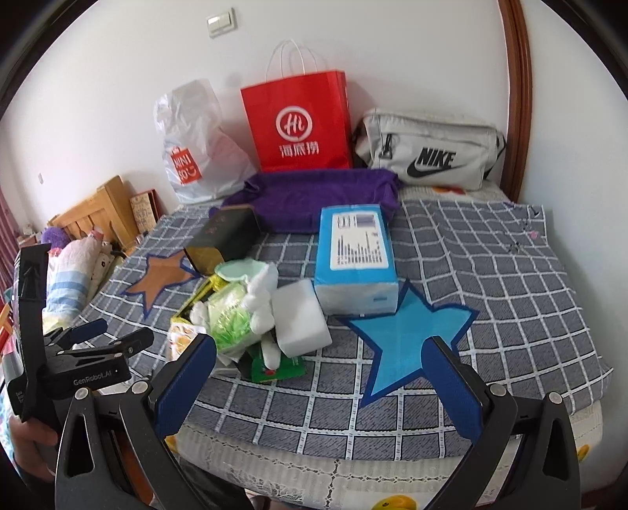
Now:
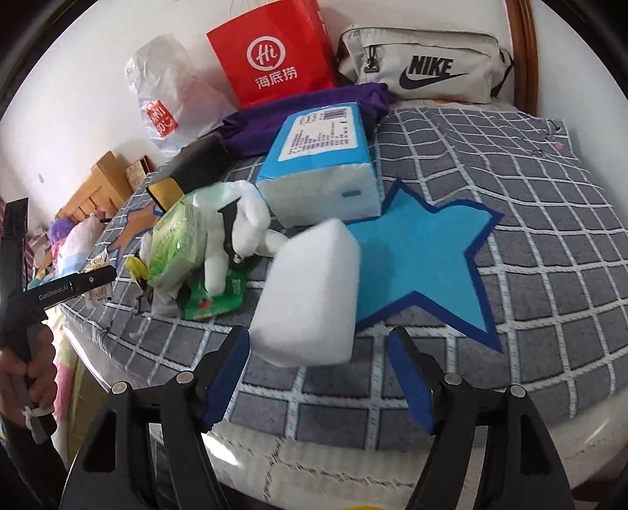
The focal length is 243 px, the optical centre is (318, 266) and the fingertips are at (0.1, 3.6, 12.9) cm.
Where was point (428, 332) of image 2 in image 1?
[428, 391]
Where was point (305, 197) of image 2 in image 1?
[348, 299]
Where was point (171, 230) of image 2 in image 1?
[231, 307]
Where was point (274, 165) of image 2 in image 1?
[328, 272]
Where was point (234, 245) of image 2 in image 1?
[298, 332]
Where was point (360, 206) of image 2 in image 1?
[384, 306]
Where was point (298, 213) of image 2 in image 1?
[340, 308]
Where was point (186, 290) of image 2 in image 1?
[247, 357]
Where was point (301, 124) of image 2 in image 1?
[339, 227]
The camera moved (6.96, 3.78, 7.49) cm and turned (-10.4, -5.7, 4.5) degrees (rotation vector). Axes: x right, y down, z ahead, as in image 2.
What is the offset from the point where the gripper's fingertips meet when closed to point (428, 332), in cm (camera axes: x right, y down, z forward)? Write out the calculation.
In image 1: (428, 391)
Lens distortion: too large to triangulate
Depth ≈ 12.3 cm
Right of the camera ≈ 6.1 cm
Down from the camera ≈ 3.7 cm
Offset = (right, down, depth) - fingertips = (6.1, 3.7, 12.3) - (0.1, 3.6, 12.9) = (6.0, 0.1, -0.6) cm
Between the fingers? no
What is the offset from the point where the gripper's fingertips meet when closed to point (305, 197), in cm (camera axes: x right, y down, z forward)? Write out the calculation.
In image 1: (348, 299)
Lens distortion: small
Without the rotation = (348, 299) rotated by (10.4, 5.7, -4.5) degrees = (373, 251)
Parallax in x = 373 - 305 = 68 px
Pixels from centre = 373 - 318 = 55 px
Depth = (focal length · move right - pixels from centre · move ahead) / parallax = (243 · 6.96 - 55 · 7.49) / 68 = (1691.28 - 411.95) / 68 = 1279.33 / 68 = 18.8 cm
Right of the camera ≈ -1.1 cm
Down from the camera ≈ -5.6 cm
Offset = (right, down, depth) - fingertips = (-1.1, -5.6, 18.8) - (0.1, 3.6, 12.9) = (-1.2, -9.2, 5.9) cm
Between the fingers? no
